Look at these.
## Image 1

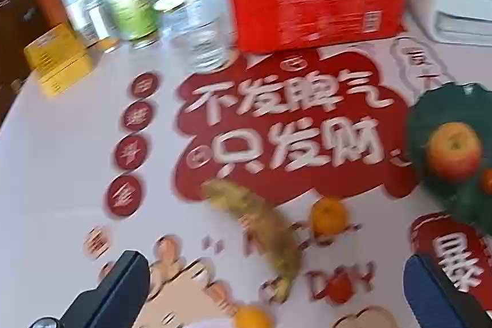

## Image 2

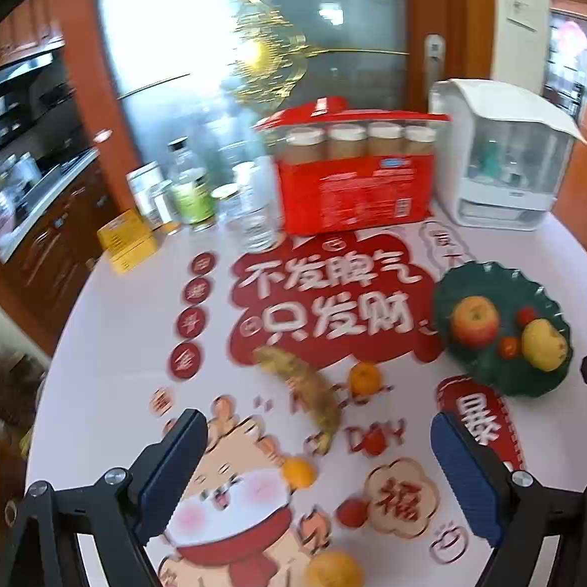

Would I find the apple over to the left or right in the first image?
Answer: Right.
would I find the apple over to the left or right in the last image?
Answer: Right.
